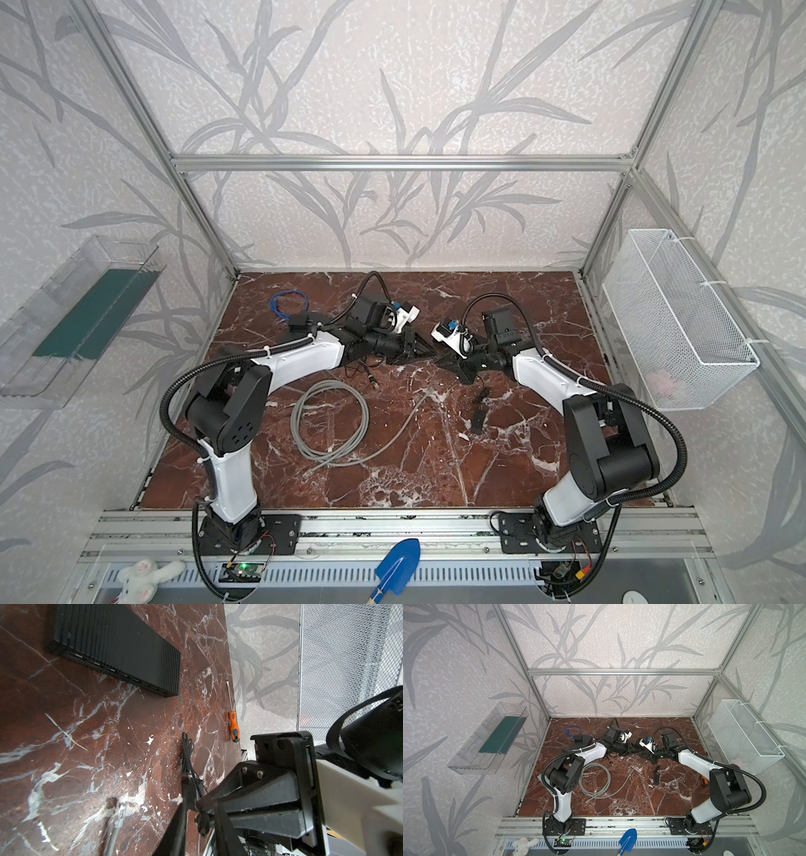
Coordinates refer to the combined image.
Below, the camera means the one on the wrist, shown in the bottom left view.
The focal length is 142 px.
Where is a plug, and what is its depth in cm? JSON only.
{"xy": [203, 822], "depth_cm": 9.7}
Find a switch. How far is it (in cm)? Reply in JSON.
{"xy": [117, 647], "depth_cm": 14.3}
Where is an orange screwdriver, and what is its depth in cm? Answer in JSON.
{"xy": [234, 728], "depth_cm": 47.7}
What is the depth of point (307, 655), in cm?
45.0
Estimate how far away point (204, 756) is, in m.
0.349
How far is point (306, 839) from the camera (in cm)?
12.4
